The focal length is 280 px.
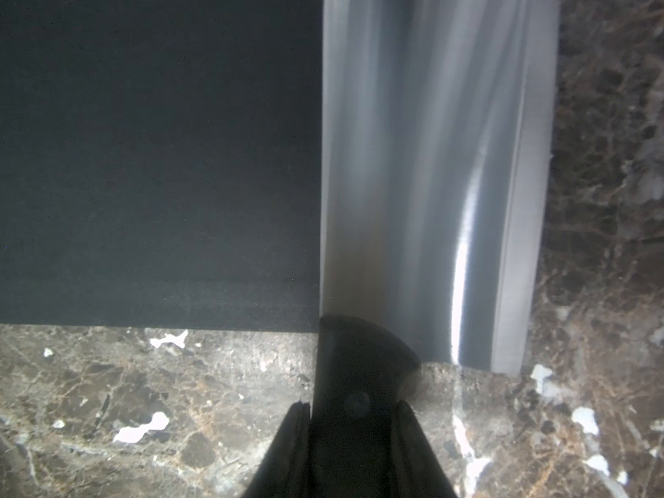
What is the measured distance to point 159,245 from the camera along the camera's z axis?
0.381ft

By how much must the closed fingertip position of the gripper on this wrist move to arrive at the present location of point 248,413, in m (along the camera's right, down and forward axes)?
(-0.043, 0.016, 0.031)

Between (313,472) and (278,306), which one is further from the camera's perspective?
(278,306)

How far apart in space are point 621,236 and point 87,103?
0.699ft

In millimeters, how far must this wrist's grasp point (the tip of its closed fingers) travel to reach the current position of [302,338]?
35

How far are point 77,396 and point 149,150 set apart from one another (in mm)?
108

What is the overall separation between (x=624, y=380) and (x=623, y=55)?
120 mm

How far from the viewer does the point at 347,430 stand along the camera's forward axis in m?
0.077

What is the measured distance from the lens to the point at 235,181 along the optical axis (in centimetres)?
11.1

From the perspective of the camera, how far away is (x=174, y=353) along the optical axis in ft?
0.408

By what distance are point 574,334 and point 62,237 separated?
214 millimetres

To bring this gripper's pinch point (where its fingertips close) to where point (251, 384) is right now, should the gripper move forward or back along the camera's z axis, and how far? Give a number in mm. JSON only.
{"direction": "forward", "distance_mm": 29}

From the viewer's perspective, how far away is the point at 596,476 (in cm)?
11.3

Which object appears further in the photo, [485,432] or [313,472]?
[485,432]

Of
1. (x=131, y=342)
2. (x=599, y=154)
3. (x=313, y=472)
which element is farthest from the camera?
(x=131, y=342)

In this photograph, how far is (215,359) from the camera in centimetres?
12.3

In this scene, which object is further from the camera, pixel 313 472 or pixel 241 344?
pixel 241 344

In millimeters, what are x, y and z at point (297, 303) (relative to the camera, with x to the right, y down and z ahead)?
(-14, 21, 116)

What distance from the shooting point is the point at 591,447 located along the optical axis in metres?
0.113

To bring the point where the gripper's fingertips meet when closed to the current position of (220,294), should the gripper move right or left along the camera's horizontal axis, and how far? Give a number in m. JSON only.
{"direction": "left", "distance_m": 0.051}

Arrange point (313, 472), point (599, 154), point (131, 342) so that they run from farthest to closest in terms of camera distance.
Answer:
point (131, 342), point (599, 154), point (313, 472)

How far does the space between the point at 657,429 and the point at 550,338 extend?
0.058 m

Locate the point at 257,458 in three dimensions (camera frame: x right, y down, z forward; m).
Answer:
(-0.034, 0.089, 0.127)

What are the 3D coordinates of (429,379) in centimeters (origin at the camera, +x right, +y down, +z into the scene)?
(4.2, 5.3, 11.7)

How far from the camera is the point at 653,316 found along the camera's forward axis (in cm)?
10.8

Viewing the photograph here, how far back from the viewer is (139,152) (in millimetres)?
111

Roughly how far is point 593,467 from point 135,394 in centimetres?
20.3
